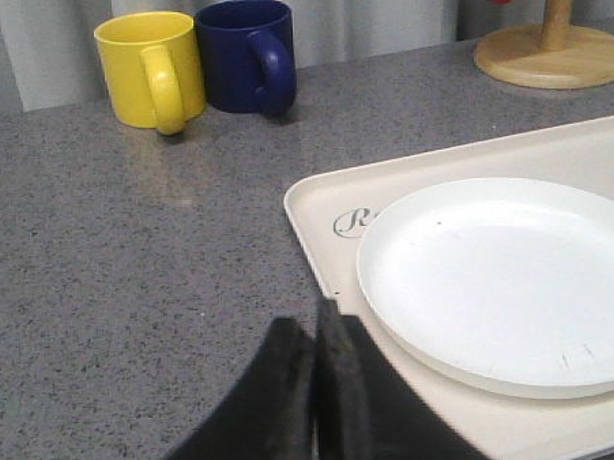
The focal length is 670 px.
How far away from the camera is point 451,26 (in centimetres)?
71.9

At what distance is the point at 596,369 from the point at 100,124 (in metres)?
0.467

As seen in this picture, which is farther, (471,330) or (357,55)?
(357,55)

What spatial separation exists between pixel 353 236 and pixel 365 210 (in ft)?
0.105

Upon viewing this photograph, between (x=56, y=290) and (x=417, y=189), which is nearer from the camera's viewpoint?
(x=56, y=290)

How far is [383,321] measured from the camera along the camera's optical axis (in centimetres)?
36.3

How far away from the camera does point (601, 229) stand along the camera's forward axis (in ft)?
1.397

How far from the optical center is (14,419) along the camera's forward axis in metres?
0.344

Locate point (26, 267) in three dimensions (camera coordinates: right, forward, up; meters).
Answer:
(-0.185, 0.447, -0.025)

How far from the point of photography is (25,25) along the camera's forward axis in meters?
0.612

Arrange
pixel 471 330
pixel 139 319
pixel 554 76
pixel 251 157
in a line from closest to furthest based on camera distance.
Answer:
1. pixel 471 330
2. pixel 139 319
3. pixel 251 157
4. pixel 554 76

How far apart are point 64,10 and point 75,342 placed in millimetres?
373

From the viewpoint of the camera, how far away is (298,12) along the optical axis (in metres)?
0.678

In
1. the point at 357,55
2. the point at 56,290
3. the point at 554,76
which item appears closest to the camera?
the point at 56,290

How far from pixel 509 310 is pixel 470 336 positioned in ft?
0.104

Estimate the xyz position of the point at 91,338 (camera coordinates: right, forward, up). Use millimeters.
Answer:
(-123, 387, -62)

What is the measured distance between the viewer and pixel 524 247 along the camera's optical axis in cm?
42.4

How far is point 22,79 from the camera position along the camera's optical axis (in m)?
0.639

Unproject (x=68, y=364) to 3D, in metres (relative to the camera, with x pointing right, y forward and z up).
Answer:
(-0.131, 0.373, -0.074)

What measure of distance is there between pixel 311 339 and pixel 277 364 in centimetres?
1.8

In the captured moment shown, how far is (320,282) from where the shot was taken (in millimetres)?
397

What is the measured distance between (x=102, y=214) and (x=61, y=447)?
0.203 meters

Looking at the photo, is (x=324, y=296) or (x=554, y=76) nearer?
(x=324, y=296)
